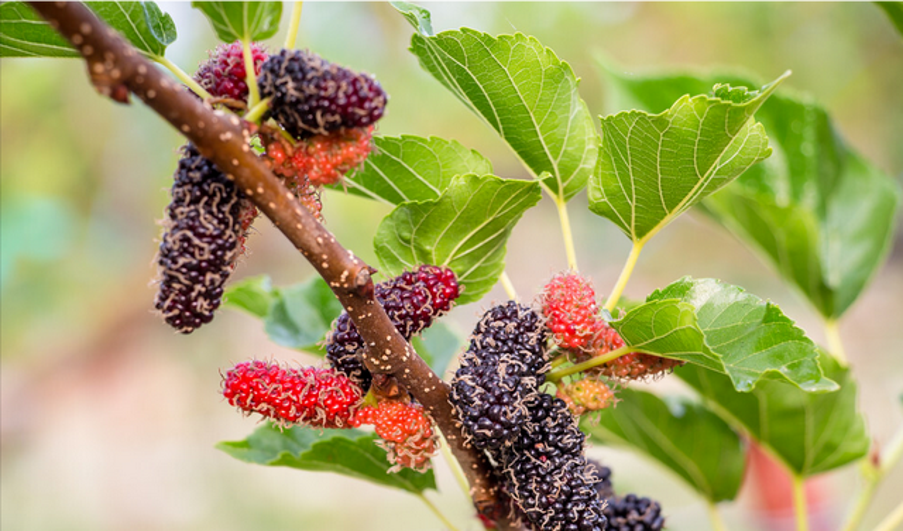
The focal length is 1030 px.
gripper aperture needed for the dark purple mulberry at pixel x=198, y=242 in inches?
0.5 in
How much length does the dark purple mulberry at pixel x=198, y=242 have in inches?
1.1 in
